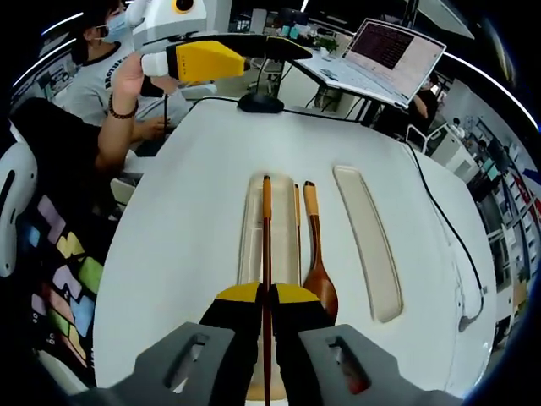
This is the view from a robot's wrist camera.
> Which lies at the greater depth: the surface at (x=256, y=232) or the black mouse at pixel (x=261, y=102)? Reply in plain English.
Measured from the camera, the farther of the surface at (x=256, y=232) and the black mouse at pixel (x=261, y=102) is the black mouse at pixel (x=261, y=102).
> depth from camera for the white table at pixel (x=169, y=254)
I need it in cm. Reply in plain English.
The white table at pixel (x=169, y=254) appears at a camera distance of 15.9 cm.
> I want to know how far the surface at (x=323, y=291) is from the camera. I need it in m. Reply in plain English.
In camera coordinates, the surface at (x=323, y=291) has a depth of 0.150 m.
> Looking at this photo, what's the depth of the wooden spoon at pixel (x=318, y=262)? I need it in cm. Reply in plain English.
The wooden spoon at pixel (x=318, y=262) is at a depth of 17.5 cm.
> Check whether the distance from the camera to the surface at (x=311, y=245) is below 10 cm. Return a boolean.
false
